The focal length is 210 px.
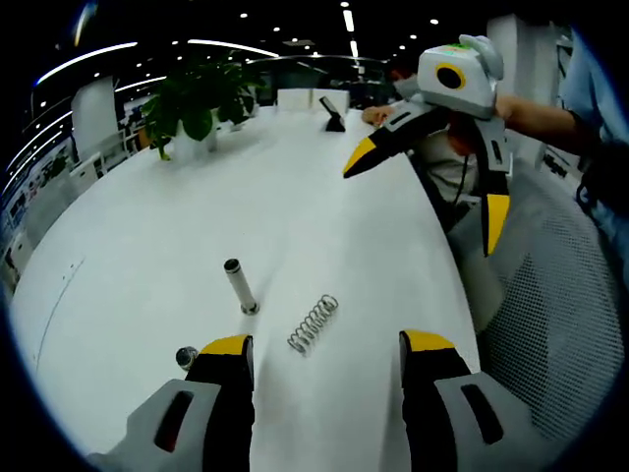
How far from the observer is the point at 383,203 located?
31.6cm

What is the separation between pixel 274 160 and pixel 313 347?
15.73 inches

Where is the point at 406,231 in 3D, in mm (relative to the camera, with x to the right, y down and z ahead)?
(112, -10, 266)

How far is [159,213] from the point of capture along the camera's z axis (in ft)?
0.901

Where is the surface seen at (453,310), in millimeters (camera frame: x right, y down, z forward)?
(133, 73, 174)

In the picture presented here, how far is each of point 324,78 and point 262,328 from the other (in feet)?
18.340

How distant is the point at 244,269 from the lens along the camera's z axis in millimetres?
206

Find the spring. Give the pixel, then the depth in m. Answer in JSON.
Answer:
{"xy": [314, 323], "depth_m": 0.166}

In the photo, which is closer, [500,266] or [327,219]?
[500,266]

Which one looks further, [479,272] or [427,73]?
[479,272]

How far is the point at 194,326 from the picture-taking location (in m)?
0.150

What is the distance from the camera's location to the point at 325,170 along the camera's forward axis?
1.308 ft

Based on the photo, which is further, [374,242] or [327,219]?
[327,219]

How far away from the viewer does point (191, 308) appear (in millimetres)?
164

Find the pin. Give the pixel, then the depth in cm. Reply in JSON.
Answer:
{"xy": [239, 284], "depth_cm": 14.3}

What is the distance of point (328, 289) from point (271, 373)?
0.308 feet

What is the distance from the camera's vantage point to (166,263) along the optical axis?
0.659 feet

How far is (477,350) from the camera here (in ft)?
0.450

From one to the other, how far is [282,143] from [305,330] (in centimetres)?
52.6
